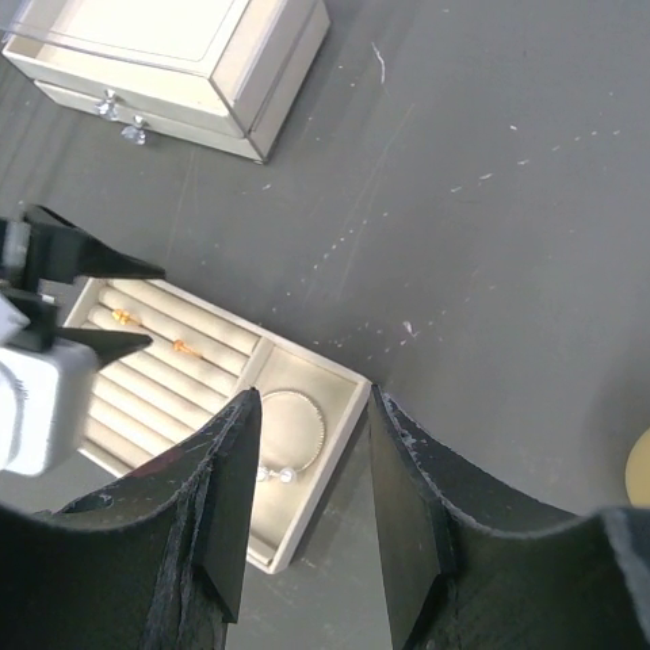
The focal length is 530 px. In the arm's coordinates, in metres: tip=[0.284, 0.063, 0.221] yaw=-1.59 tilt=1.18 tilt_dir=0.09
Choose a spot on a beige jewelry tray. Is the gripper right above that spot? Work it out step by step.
Beige jewelry tray: at (155, 396)
Going straight down, the gripper lands at: (393, 451)
Offset right in the picture ≈ -0.168 m
Offset up in the picture ≈ 0.039 m
Picture right, in the arm's axes = (cos(yaw), sin(yaw)) = (cos(-1.59), sin(-1.59)) = (-0.019, -1.000)
Picture up, in the arm's axes = (-sin(yaw), cos(yaw)) = (1.000, -0.019)
Move = offset right · picture right + offset up · picture up = -0.168 · (-0.019, -1.000) + 0.039 · (1.000, -0.019) = (0.042, 0.167) m
Goal = tip + move = (0.284, 0.063) + (0.042, 0.167) = (0.326, 0.230) m
Distance to move = √(0.042² + 0.167²) = 0.172 m
Lined up (within 0.02 m)? 0.172 ≥ 0.02, so no
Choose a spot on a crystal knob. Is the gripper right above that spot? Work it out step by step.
Crystal knob: at (133, 134)
Going straight down, the gripper lands at: (393, 451)
Offset right in the picture ≈ -0.202 m
Offset up in the picture ≈ 0.252 m
Picture right, in the arm's axes = (cos(yaw), sin(yaw)) = (cos(-1.59), sin(-1.59)) = (-0.019, -1.000)
Picture up, in the arm's axes = (-sin(yaw), cos(yaw)) = (1.000, -0.019)
Move = offset right · picture right + offset up · picture up = -0.202 · (-0.019, -1.000) + 0.252 · (1.000, -0.019) = (0.256, 0.197) m
Goal = tip + move = (0.284, 0.063) + (0.256, 0.197) = (0.540, 0.260) m
Distance to move = √(0.256² + 0.197²) = 0.323 m
Lined up (within 0.02 m)? 0.323 ≥ 0.02, so no
